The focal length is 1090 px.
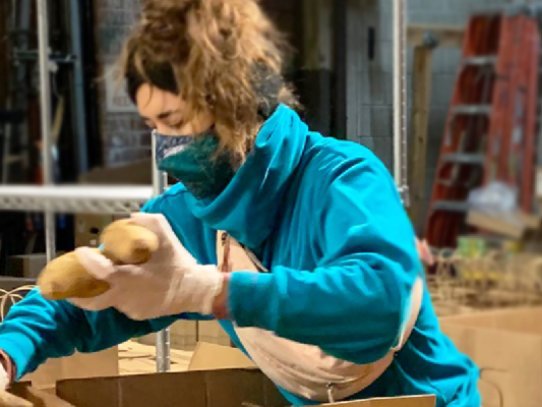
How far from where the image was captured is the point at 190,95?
114 centimetres

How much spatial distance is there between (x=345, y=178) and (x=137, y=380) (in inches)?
13.1

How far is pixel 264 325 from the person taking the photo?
1.05 metres

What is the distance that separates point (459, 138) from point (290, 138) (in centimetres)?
308

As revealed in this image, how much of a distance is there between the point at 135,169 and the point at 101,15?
0.43 meters

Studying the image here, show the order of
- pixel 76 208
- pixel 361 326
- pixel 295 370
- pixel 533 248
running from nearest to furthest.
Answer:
pixel 361 326 < pixel 295 370 < pixel 76 208 < pixel 533 248

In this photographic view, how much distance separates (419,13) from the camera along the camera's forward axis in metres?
4.15

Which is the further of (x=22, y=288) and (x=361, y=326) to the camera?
(x=22, y=288)

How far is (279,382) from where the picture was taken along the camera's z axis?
1.31 m

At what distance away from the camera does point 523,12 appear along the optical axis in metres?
4.19

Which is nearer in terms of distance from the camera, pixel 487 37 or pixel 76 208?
pixel 76 208

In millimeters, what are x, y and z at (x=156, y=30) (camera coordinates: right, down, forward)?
(-122, -184, 1157)

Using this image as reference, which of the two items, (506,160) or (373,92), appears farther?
(506,160)

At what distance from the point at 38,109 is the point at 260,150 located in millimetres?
1457

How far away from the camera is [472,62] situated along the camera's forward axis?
4229 mm

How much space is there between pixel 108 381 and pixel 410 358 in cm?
35

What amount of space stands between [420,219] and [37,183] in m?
1.31

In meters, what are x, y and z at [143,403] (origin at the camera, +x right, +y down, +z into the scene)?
(-0.14, 0.23, 1.23)

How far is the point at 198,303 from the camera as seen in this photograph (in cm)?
103

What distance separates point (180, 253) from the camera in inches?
40.1

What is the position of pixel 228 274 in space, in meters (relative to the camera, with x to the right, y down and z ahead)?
(-0.04, 0.07, 1.04)

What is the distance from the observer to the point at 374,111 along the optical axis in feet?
4.84

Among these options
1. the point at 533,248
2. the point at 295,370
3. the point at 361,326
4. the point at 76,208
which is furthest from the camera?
the point at 533,248
